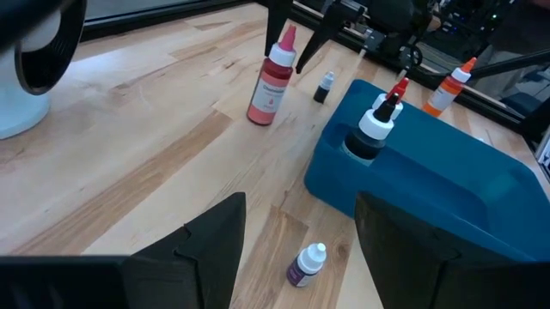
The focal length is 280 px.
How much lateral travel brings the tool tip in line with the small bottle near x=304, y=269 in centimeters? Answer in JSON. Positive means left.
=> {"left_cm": -1.0}
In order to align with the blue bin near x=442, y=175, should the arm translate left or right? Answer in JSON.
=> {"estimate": "right"}
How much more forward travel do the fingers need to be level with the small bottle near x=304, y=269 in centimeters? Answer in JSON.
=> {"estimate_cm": 6.4}
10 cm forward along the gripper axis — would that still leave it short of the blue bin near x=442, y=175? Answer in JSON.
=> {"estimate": true}
